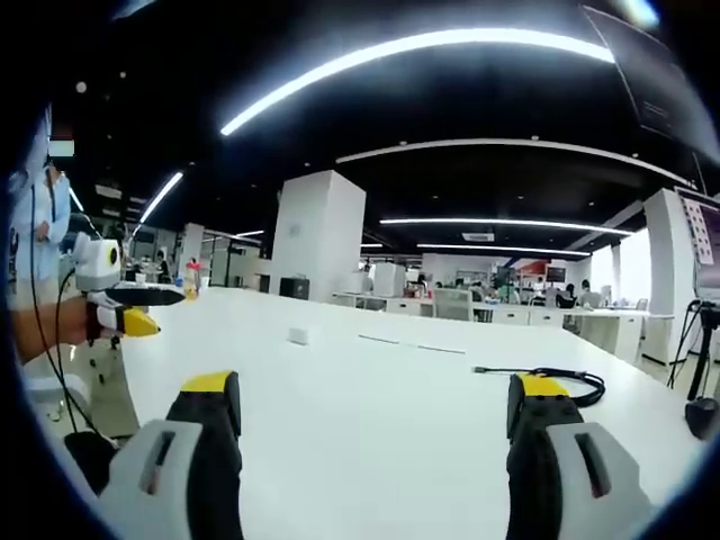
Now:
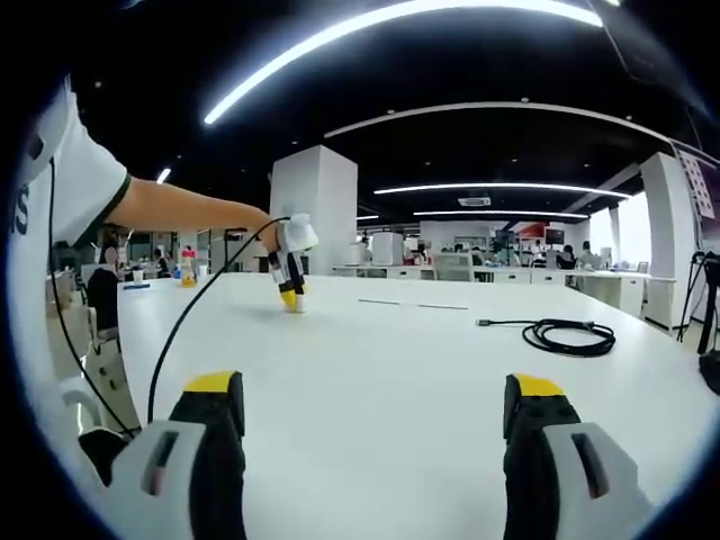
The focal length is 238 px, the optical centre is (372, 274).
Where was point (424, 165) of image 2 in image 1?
[432, 198]
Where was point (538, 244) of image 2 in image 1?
[539, 281]
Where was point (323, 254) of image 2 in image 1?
[324, 280]
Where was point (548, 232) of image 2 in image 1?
[549, 270]
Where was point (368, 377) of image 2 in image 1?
[367, 419]
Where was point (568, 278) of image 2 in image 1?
[567, 317]
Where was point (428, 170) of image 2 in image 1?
[434, 203]
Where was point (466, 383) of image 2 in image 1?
[458, 430]
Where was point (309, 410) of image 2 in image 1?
[313, 448]
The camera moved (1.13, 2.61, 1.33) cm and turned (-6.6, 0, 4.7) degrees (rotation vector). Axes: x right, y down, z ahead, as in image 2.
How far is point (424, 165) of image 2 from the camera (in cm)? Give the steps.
In image 1: (432, 198)
Lens distortion: too large to triangulate
Depth: about 425.3 cm
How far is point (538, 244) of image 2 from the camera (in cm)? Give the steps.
In image 1: (539, 281)
Lens distortion: too large to triangulate
Depth: about 514.6 cm
